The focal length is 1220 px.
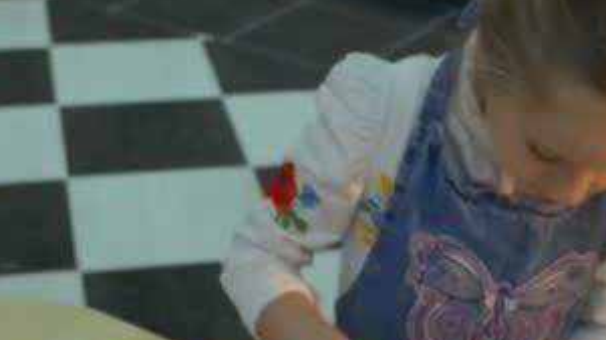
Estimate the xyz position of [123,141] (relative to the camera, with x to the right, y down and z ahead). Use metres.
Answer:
(-0.34, -0.05, 2.33)

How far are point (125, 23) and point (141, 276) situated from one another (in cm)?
112

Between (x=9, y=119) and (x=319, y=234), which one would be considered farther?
(x=9, y=119)

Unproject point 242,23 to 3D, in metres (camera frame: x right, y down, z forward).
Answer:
(-0.15, -0.35, 2.94)

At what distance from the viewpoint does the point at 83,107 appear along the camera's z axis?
247 cm

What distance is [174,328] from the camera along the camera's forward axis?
1.80m

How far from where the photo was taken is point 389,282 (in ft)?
3.05

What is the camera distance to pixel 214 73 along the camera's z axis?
265cm

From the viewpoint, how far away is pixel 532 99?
750mm

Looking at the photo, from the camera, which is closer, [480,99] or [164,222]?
[480,99]

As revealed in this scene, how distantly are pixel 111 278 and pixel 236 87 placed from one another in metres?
0.77

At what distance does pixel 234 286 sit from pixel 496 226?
0.66 feet

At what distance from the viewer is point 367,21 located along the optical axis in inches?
118

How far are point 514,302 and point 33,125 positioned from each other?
163 centimetres

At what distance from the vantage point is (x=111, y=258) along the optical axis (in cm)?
196

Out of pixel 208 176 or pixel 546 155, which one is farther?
pixel 208 176

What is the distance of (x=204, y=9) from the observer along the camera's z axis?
3.02 meters

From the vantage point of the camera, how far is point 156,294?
1.88 m

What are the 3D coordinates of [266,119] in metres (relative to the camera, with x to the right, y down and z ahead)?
(-0.07, -0.10, 2.44)

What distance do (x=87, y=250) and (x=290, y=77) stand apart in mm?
806

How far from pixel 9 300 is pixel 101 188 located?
4.22ft
